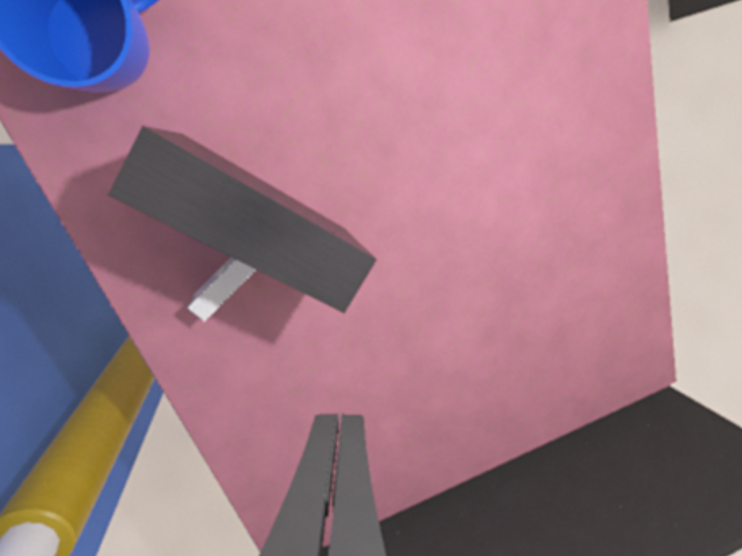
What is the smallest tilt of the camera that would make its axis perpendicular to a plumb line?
69°
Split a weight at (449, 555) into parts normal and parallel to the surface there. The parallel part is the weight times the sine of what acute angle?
90°
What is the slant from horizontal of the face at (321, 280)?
0°
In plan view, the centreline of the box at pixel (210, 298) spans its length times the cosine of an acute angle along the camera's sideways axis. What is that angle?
43°
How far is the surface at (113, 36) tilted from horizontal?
0°
